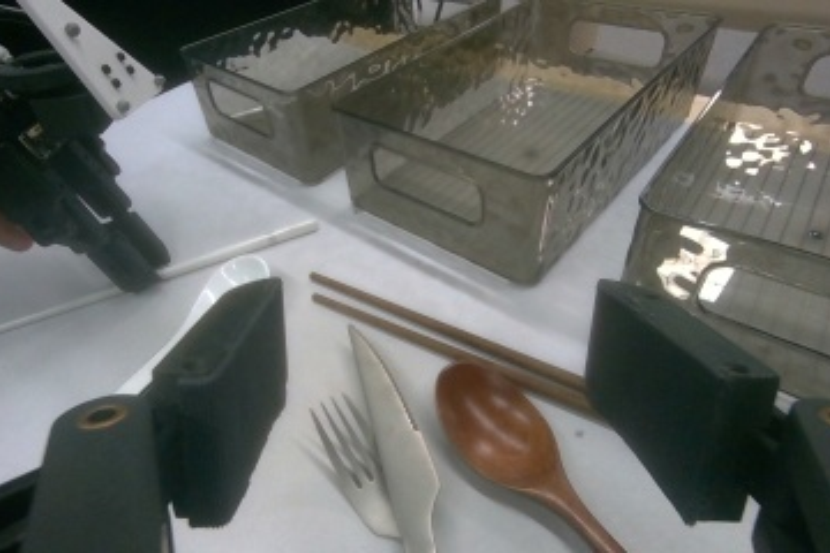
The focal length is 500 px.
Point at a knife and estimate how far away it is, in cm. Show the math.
Pixel: (411, 478)
Edges: (375, 442), (418, 432)
Size in pixels = √((418 − 375)² + (442 − 432)²) = 44 px
True size ≈ 1.9 cm
Distance = focal length × true size / size in pixels = 500 × 1.9 / 44 = 21.6 cm
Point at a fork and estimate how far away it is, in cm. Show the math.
Pixel: (356, 461)
Edges: (338, 478), (376, 463)
Size in pixels = √((376 − 338)² + (478 − 463)²) = 41 px
True size ≈ 1.8 cm
Distance = focal length × true size / size in pixels = 500 × 1.8 / 41 = 22.0 cm
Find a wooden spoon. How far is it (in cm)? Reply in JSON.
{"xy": [499, 432], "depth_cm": 21.0}
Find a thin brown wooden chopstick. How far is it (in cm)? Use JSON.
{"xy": [457, 335], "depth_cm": 27.0}
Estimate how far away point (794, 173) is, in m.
0.344
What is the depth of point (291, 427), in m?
0.242
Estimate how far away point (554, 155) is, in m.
0.386
